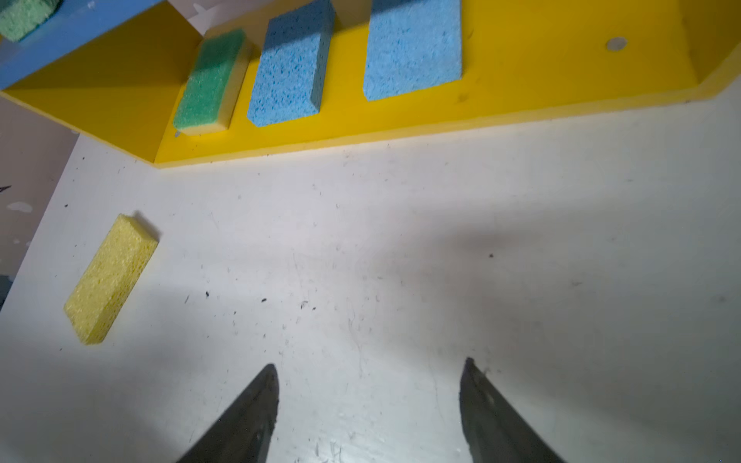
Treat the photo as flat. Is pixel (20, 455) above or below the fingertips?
In the photo, pixel (20, 455) is below the fingertips.
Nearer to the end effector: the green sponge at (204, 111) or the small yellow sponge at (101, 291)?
The nearer one: the green sponge.
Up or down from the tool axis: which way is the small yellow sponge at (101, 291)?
It's down in the gripper's frame.
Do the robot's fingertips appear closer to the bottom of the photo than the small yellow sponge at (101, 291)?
Yes.
